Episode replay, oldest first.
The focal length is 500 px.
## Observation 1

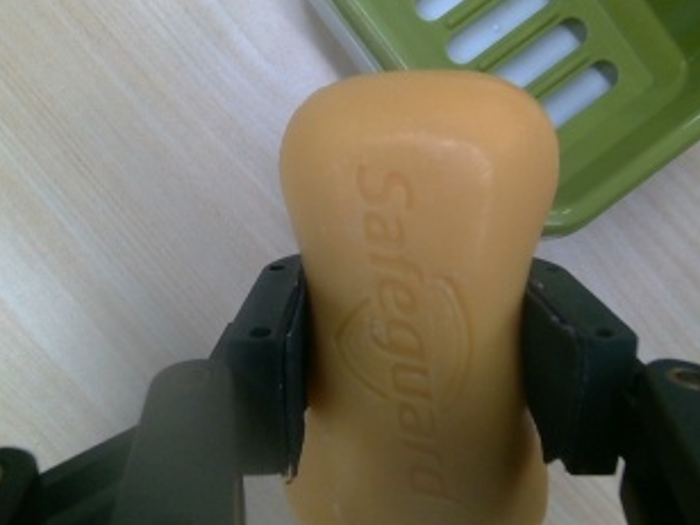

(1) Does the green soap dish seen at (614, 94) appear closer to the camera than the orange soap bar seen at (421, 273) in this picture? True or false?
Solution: False.
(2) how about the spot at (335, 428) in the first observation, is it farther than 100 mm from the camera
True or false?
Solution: False.
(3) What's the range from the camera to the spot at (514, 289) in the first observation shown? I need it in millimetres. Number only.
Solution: 73
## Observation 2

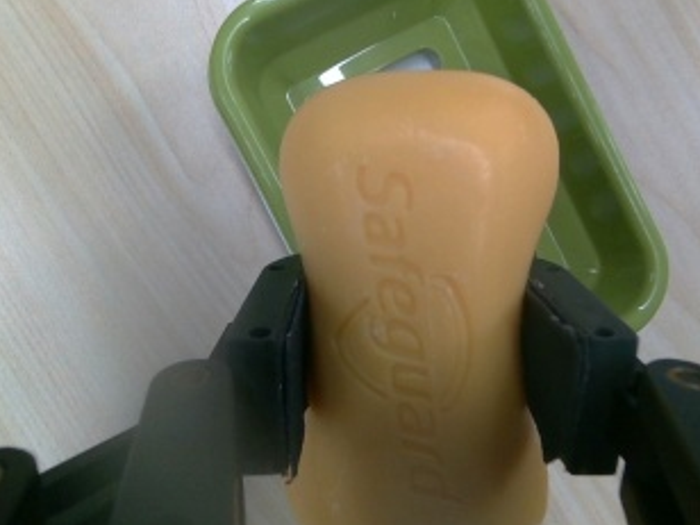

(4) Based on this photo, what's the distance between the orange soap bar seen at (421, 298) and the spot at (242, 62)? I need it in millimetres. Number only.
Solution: 97
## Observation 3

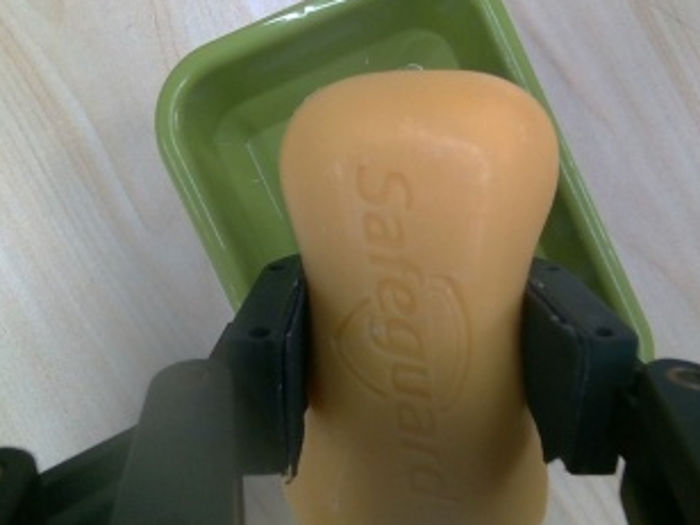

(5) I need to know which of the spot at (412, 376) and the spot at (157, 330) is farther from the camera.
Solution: spot at (157, 330)
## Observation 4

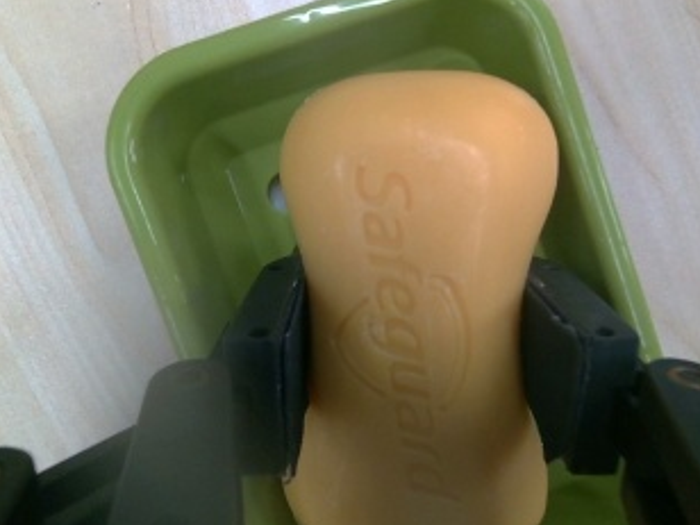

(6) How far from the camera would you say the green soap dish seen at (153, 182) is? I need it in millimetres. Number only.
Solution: 98
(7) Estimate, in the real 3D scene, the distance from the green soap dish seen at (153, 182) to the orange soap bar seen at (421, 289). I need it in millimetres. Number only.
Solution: 59
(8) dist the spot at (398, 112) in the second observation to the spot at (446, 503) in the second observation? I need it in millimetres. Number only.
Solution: 59
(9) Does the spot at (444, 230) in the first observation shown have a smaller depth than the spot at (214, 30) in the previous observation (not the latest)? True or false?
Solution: True.
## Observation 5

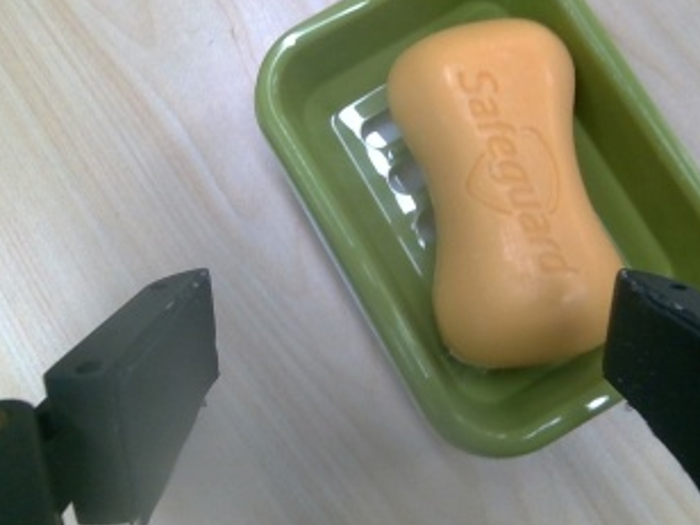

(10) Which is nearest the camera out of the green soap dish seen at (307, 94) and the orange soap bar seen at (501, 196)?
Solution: orange soap bar
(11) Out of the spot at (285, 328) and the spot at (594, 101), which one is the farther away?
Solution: spot at (285, 328)
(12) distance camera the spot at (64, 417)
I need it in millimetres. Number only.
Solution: 65
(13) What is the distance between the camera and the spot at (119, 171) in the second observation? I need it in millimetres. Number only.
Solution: 167
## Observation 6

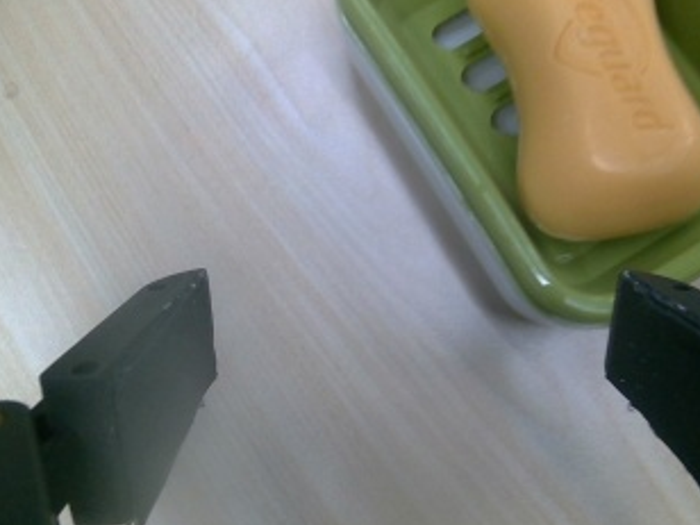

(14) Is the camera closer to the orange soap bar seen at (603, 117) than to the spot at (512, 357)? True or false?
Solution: True.
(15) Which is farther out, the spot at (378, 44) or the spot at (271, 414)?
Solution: spot at (271, 414)
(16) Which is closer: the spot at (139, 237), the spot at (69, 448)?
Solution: spot at (69, 448)
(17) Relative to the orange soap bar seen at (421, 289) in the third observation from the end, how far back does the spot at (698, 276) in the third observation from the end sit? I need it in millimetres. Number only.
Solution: 64
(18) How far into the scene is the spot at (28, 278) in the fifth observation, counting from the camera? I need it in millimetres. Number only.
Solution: 174
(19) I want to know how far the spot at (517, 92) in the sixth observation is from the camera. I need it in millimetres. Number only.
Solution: 134
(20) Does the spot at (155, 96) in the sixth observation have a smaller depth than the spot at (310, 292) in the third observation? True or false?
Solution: False.
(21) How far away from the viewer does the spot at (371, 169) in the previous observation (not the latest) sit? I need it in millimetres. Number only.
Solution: 156
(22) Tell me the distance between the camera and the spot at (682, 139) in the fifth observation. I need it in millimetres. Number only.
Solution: 161
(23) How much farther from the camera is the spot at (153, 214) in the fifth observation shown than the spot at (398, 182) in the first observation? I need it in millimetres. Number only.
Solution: 106
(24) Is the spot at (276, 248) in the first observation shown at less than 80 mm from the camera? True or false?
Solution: False.
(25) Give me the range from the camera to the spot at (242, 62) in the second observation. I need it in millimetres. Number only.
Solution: 135
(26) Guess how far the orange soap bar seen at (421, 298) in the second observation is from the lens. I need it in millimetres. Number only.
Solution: 70
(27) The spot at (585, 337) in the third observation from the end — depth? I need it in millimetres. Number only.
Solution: 67
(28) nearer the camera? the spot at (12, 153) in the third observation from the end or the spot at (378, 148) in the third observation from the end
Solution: spot at (378, 148) in the third observation from the end
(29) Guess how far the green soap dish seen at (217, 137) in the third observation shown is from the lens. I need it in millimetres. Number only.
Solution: 137
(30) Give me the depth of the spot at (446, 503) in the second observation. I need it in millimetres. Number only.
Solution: 75
